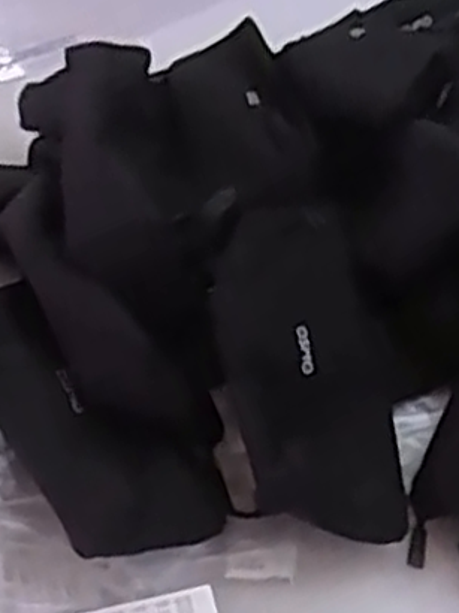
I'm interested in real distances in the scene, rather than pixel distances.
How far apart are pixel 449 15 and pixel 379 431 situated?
0.38 meters

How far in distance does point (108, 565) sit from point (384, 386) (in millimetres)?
177

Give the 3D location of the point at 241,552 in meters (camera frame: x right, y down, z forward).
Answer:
(0.006, 0.127, 0.524)

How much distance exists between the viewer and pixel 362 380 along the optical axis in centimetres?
55.8

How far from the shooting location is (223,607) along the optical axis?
0.51m

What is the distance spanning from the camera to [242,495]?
0.57 metres

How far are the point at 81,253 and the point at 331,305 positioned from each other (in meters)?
0.14

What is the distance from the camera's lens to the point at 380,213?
0.59 meters

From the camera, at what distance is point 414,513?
544mm

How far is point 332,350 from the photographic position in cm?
55.3

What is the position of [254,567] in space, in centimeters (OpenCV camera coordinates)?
(1.3, 13.4, 52.1)

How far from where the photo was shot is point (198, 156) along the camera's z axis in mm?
676

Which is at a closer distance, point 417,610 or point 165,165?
point 417,610

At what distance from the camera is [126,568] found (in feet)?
1.71

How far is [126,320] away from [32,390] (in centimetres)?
6.5

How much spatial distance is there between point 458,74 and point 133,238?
0.765 ft

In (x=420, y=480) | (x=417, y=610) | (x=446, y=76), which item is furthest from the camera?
(x=446, y=76)

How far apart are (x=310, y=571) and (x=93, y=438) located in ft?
0.43

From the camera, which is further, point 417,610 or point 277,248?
point 277,248

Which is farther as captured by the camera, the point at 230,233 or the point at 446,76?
the point at 446,76

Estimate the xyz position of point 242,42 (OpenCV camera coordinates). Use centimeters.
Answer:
(1.0, -17.5, 73.1)

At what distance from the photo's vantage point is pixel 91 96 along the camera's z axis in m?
0.65

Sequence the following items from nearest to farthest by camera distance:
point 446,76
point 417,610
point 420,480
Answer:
point 417,610, point 420,480, point 446,76
